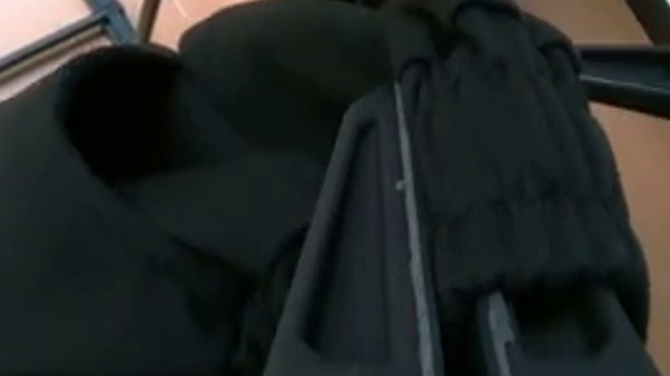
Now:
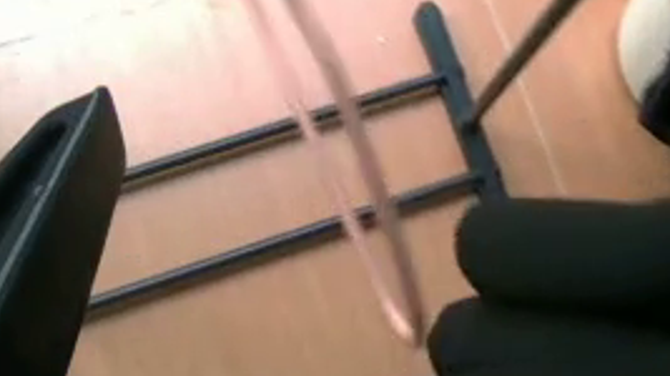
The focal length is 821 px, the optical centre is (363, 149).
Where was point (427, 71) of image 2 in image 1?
[87, 13]
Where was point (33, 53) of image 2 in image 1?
out of view
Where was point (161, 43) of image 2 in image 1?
out of view
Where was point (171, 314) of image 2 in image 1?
out of view
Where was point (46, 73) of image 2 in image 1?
out of view
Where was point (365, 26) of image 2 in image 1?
out of view
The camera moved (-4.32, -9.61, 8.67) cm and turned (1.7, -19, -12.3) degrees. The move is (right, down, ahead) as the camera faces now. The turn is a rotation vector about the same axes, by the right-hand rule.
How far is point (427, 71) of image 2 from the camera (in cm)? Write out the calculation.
Same point in image 1: (87, 13)
Lens distortion: small
Corrected for the turn = (87, 13) rotated by (-1.7, 19, 12.3) degrees = (398, 19)
Parallax in y = 19 - 71 = -52 px
Pixels from centre = 19 - 149 = -130 px
Depth = (focal length × move down - pixels from centre × move ahead) / parallax = (821 × (-9.61) - (-130) × 8.67) / (-52) = (-7889.81 - (-1127.1)) / (-52) = -6762.71 / (-52) = 130.1 cm
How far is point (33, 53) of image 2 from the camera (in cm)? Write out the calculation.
Same point in image 1: out of view, so can't triangulate
Depth by eye ≈ 126.2 cm
